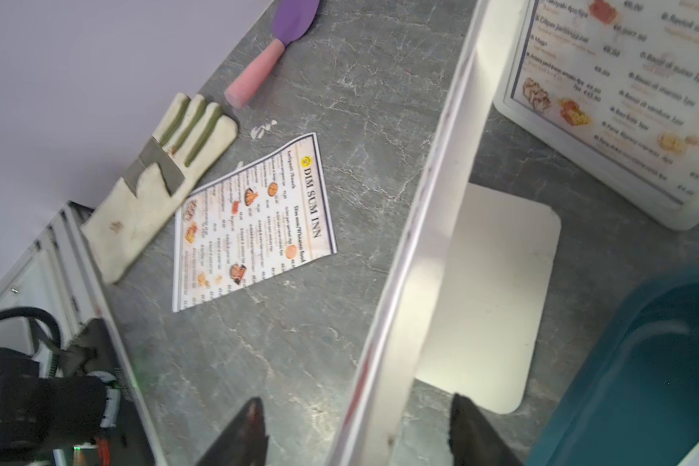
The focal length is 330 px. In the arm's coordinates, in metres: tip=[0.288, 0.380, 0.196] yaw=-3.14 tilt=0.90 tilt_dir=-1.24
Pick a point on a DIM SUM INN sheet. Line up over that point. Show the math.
DIM SUM INN sheet: pixel (251, 223)
Where the gripper would land: (447, 389)
Gap right in the picture ≈ -0.199 m
Gap up in the picture ≈ 0.152 m
Picture right, in the arm's axes = (cos(yaw), sin(yaw)) = (cos(-3.14), sin(-3.14)) = (-1.000, -0.002)
Picture up, in the arm's axes = (-sin(yaw), cos(yaw)) = (0.002, -1.000)
Move = gap right * picture right + gap up * picture up = -0.199 * (-1.000, -0.002) + 0.152 * (0.002, -1.000) = (0.199, -0.152) m
Target = tip + move = (0.288, 0.380) + (0.199, -0.152) = (0.487, 0.228) m
Length of the move = sqrt(0.199^2 + (-0.152)^2) = 0.250 m
Lined up before moving (within 0.02 m)? 0.250 >= 0.02, so no
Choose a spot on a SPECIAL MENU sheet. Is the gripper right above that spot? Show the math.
SPECIAL MENU sheet: pixel (676, 35)
Where the gripper would land: (447, 389)
Gap right in the picture ≈ 0.144 m
Gap up in the picture ≈ 0.163 m
Picture right, in the arm's axes = (cos(yaw), sin(yaw)) = (cos(-3.14), sin(-3.14)) = (-1.000, -0.002)
Picture up, in the arm's axes = (-sin(yaw), cos(yaw)) = (0.002, -1.000)
Move = gap right * picture right + gap up * picture up = 0.144 * (-1.000, -0.002) + 0.163 * (0.002, -1.000) = (-0.144, -0.163) m
Target = tip + move = (0.288, 0.380) + (-0.144, -0.163) = (0.144, 0.217) m
Length of the move = sqrt((-0.144)^2 + (-0.163)^2) = 0.217 m
Lined up (within 0.02 m)? 0.217 >= 0.02, so no
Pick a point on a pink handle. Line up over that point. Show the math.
Pink handle: pixel (242, 89)
Where the gripper would land: (447, 389)
Gap right in the picture ≈ -0.209 m
Gap up in the picture ≈ 0.303 m
Picture right, in the arm's axes = (cos(yaw), sin(yaw)) = (cos(-3.14), sin(-3.14)) = (-1.000, -0.002)
Picture up, in the arm's axes = (-sin(yaw), cos(yaw)) = (0.002, -1.000)
Move = gap right * picture right + gap up * picture up = -0.209 * (-1.000, -0.002) + 0.303 * (0.002, -1.000) = (0.210, -0.303) m
Target = tip + move = (0.288, 0.380) + (0.210, -0.303) = (0.498, 0.077) m
Length of the move = sqrt(0.210^2 + (-0.303)^2) = 0.369 m
Lined up before moving (within 0.02 m)? 0.369 >= 0.02, so no
